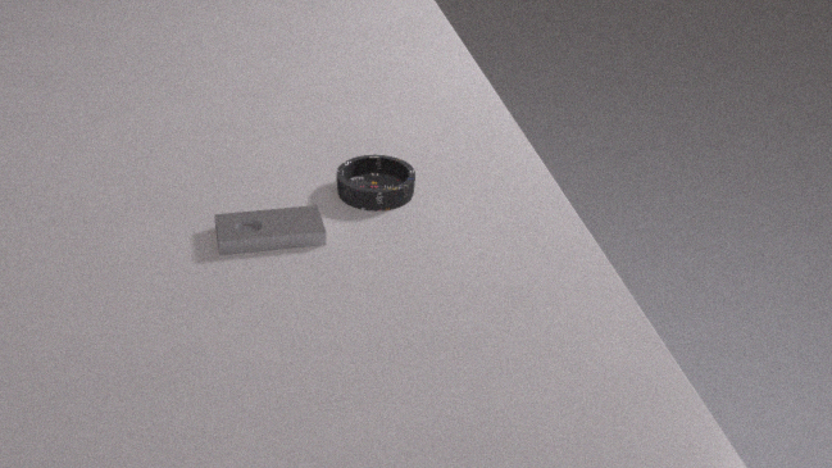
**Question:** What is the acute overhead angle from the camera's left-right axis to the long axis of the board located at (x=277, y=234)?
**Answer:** Roughly 14°

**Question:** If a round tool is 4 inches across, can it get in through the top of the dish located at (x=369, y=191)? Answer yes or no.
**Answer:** No

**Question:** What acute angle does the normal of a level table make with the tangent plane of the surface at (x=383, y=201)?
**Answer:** Roughly 3°

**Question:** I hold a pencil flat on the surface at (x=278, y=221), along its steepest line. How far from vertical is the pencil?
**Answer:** Roughly 90°

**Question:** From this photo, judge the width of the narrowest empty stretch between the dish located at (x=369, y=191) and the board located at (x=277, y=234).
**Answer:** Roughly 1 inch

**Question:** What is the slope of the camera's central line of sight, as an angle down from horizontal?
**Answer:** Roughly 32°

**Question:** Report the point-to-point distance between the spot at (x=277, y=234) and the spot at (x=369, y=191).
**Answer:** Roughly 3 inches

